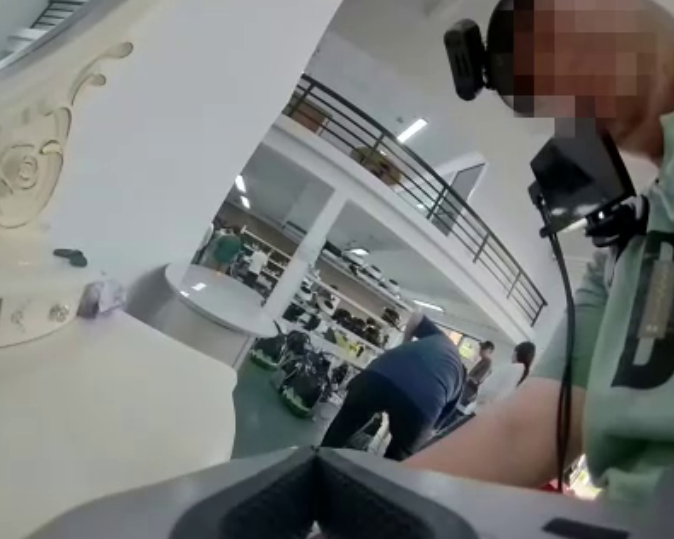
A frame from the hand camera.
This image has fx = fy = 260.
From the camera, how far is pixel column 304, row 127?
361 centimetres
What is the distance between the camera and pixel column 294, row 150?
362 centimetres
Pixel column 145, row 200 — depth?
61 centimetres
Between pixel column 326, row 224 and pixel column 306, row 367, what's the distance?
221 centimetres
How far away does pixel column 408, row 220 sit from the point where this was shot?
415 centimetres
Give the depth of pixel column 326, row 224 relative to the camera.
381 centimetres
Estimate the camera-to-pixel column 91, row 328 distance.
31 centimetres
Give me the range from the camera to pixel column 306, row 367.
226 centimetres
